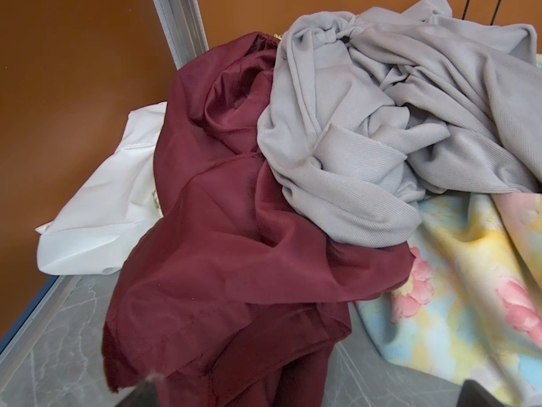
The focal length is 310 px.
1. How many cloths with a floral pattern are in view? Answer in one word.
One
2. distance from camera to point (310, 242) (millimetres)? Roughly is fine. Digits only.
152
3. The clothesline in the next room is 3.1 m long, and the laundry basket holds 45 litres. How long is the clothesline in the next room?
3.1 m long
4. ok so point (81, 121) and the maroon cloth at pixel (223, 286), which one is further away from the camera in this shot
point (81, 121)
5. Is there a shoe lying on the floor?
No, there is no shoe in view.
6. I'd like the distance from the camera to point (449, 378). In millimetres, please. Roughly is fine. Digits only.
172
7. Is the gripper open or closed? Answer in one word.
Open
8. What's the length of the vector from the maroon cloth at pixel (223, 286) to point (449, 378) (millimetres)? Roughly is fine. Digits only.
150
